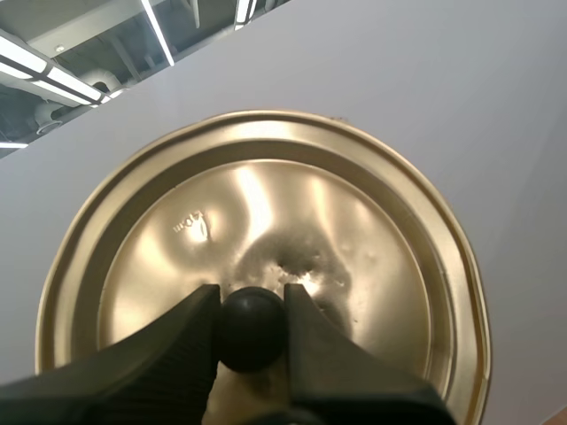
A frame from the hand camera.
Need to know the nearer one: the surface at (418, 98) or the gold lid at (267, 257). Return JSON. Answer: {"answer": "gold lid at (267, 257)"}
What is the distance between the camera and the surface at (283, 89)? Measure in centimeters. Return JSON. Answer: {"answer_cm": 46.8}
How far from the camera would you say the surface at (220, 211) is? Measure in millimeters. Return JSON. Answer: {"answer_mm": 147}
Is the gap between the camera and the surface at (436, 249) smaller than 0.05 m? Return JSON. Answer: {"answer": false}
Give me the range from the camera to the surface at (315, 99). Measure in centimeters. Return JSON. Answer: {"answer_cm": 46.5}
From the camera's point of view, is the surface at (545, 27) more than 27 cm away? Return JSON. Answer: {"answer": true}
